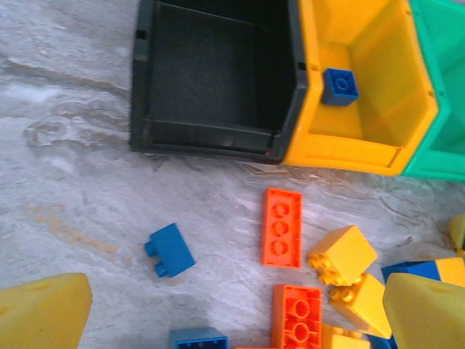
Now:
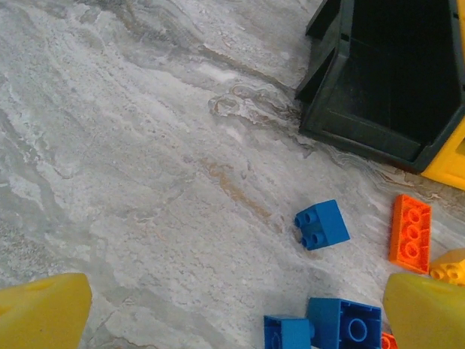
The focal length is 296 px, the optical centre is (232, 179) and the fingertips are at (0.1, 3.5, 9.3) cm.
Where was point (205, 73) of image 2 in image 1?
[15, 96]
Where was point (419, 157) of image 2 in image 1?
[272, 148]
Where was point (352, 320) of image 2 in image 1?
out of view
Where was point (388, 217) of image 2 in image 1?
[259, 214]
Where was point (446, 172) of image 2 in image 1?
[306, 156]
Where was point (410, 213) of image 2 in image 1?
[278, 207]
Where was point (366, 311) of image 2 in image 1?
[213, 343]
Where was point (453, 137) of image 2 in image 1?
[300, 119]
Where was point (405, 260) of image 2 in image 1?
[274, 260]
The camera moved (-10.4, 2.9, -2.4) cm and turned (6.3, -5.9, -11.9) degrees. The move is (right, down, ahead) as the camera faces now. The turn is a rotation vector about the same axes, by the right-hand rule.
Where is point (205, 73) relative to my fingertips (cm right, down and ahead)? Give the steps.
Same point in image 1: (15, 96)
Lens distortion: small
Without the rotation = (15, 96) rotated by (-6.3, 5.9, 11.9) degrees = (80, 98)
Shift in x = 80 - 205 = -125 px
Pixels from centre = 80 - 232 = -152 px
Depth = (focal length * move right - pixels from centre * move ahead) / shift = (296 * (-10.4) - (-152) * (-2.4)) / (-125) = (-3078.4 - 364.8) / (-125) = -3443.2 / (-125) = 27.5 cm
Right of the camera = (x - centre x) * depth / focal length = (205 - 232) * 27.5 / 296 = -2.5 cm
Down from the camera = (y - centre y) * depth / focal length = (73 - 179) * 27.5 / 296 = -9.8 cm
From the fingertips = (right, down, depth) - fingertips = (-2.5, -9.8, 27.5) - (0.1, 3.5, 9.3) = (-2.6, -13.3, 18.2) cm
If I closed now, would that point be between the fingertips? no
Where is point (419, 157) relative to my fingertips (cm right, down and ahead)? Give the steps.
Same point in image 1: (272, 148)
Lens distortion: small
Without the rotation = (272, 148) rotated by (-6.3, 5.9, 11.9) degrees = (305, 192)
Shift in x = 305 - 419 = -114 px
Pixels from centre = 305 - 232 = 73 px
Depth = (focal length * move right - pixels from centre * move ahead) / shift = (296 * (-10.4) - 73 * (-2.4)) / (-114) = (-3078.4 - (-175.2)) / (-114) = -2903.2 / (-114) = 25.5 cm
Right of the camera ≈ 16.3 cm
Down from the camera ≈ -1.9 cm
From the fingertips = (right, down, depth) - fingertips = (16.3, -1.9, 25.5) - (0.1, 3.5, 9.3) = (16.2, -5.4, 16.2) cm
If I closed now, would that point be between the fingertips? no
